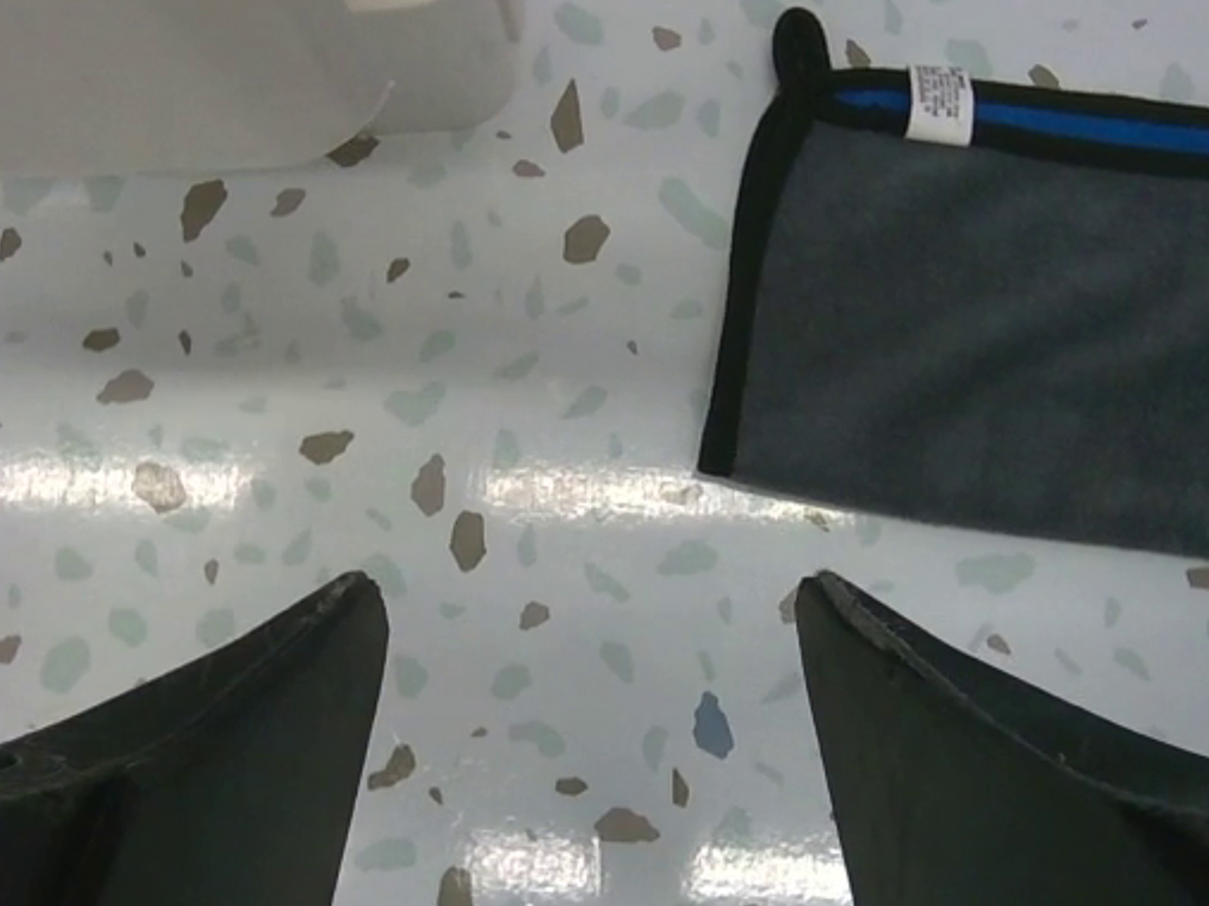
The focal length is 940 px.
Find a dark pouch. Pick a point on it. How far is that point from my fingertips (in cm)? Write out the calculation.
Where the fingertips would meet: pixel (587, 595), depth ≈ 14.9 cm
Dark pouch: pixel (1062, 325), depth ≈ 31.0 cm
Ahead = object depth − fingertip depth = 31.0 − 14.9 = 16.1 cm
Right of the fingertips ≈ 15.6 cm
Down from the fingertips ≈ -7.0 cm
Straight-line distance = √(ahead² + right² + down²) = √(16.1² + 15.6² + (-7.0)²) = 23.5 cm
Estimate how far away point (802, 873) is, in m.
0.307
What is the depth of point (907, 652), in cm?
10.7
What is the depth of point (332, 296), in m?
0.333
